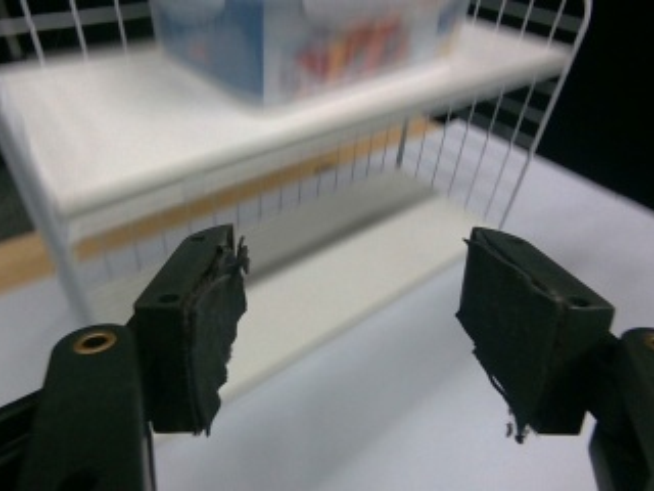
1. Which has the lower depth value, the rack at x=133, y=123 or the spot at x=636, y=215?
rack at x=133, y=123
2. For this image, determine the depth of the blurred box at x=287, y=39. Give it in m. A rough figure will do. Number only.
0.21
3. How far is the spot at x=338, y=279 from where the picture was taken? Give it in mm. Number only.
404
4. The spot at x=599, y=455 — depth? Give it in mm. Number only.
71
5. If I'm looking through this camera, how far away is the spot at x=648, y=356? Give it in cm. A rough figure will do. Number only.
7
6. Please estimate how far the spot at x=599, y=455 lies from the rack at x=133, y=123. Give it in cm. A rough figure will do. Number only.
22
